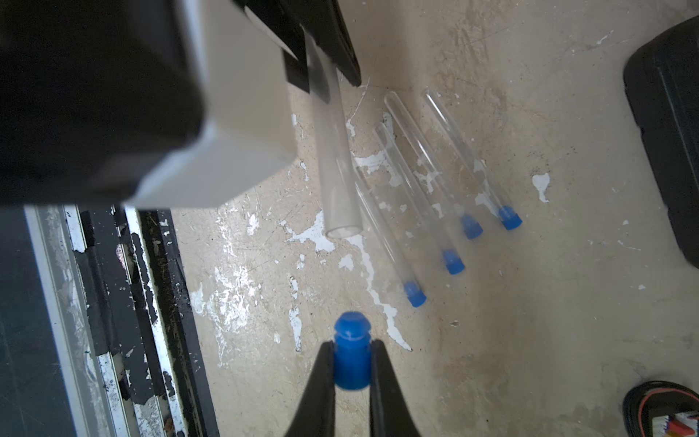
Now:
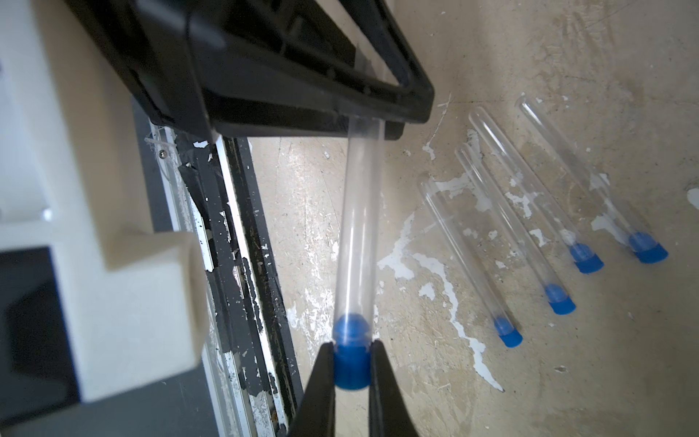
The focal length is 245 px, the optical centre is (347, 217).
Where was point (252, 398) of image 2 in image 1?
[139, 407]
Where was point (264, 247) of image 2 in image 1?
[164, 223]
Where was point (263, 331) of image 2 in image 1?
[158, 322]
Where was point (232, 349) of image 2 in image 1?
[111, 350]
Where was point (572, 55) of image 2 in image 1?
[461, 62]
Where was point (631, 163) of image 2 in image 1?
[500, 153]
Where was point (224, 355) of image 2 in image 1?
[98, 359]
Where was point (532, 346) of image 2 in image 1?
[433, 306]
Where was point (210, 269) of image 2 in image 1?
[81, 249]
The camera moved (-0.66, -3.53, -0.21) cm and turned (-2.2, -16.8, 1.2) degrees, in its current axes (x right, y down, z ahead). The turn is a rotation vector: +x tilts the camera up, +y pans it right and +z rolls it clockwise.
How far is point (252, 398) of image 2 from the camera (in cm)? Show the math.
In image 1: (139, 407)
Lens distortion: small, but non-square pixels can throw off triangulation
Depth by eye ≈ 28.2 cm
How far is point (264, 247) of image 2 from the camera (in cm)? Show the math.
In image 1: (164, 223)
Lens distortion: small
Without the rotation = (164, 223) rotated by (2.2, 16.8, -1.2) degrees = (258, 216)
Shift in y = 216 − 247 = -31 px
Pixels from centre = 216 − 217 = -1 px
Depth = (focal length × move down − pixels from centre × move ahead) ÷ shift = (245 × (-3.53) − (-1) × (-0.21)) ÷ (-31) = (-864.85 − 0.21) ÷ (-31) = -865.06 ÷ (-31) = 27.9 cm
